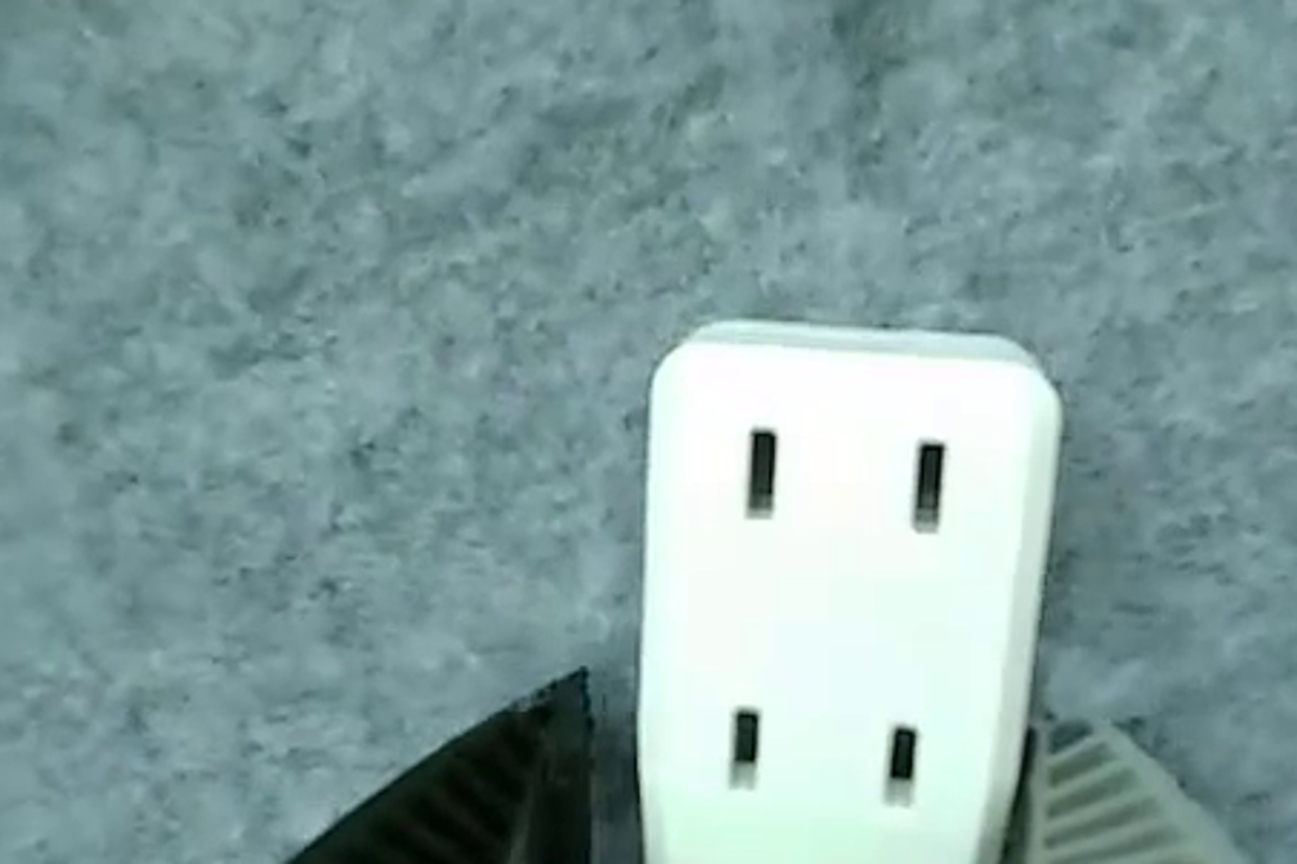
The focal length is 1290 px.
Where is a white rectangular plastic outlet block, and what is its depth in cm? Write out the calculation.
Location: (847, 483)
Endpoints: (642, 647), (1032, 670)
Apparent span = √((1032 - 642)² + (670 - 647)²) = 391 px
Real span ≈ 3.1 cm
Depth = focal length · real span / apparent span = 1290 · 3.1 / 391 = 10.2 cm
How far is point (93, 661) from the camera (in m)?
0.124
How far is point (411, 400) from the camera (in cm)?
11.4
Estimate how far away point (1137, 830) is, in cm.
10.0
